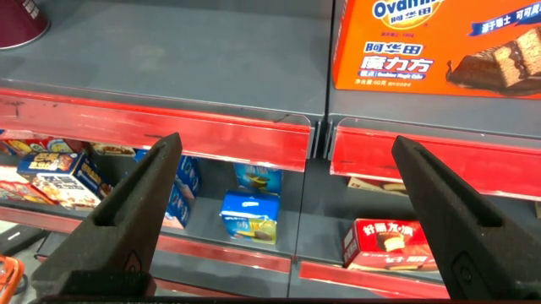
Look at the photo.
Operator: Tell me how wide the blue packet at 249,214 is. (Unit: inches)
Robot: Looks like 3.9 inches.
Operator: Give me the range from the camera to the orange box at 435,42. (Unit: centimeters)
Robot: Roughly 19.1 centimeters from the viewpoint.
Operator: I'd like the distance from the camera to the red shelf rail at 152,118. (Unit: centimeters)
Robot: Somewhere near 23.1 centimeters.
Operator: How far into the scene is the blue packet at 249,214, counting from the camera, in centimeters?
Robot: Around 48.8 centimeters.
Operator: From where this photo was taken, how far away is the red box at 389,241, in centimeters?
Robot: 48.1 centimeters, roughly.
